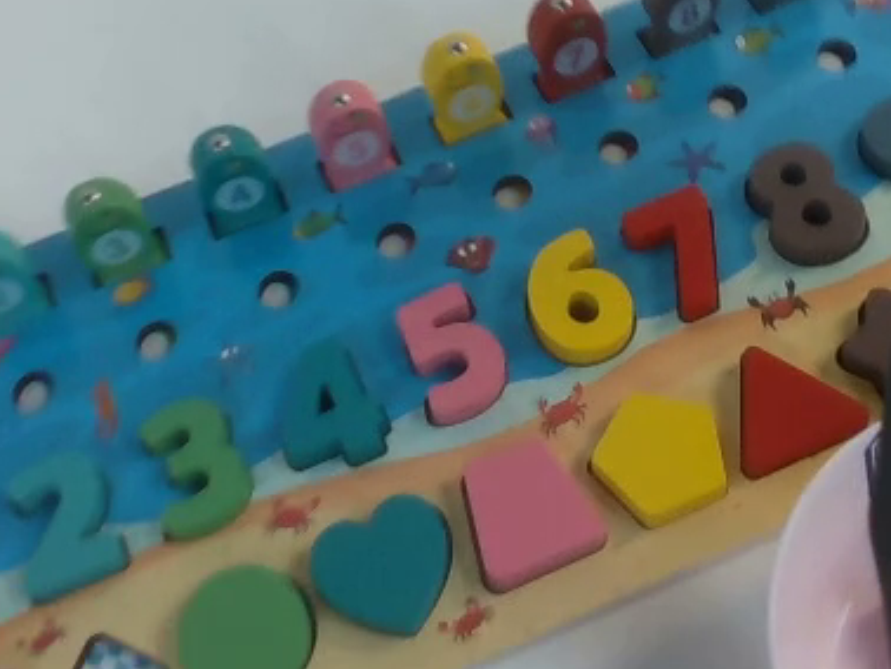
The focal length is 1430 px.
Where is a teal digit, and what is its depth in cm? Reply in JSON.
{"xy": [76, 554], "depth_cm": 38.1}
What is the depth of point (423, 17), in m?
0.508
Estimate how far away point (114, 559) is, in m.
0.380
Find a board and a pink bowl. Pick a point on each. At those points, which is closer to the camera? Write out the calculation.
Board: at (175, 436), depth ≈ 40.2 cm
Pink bowl: at (826, 618), depth ≈ 35.1 cm
Compare the depths: 35.1 < 40.2
Closer to the camera: pink bowl
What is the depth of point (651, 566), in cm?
36.8
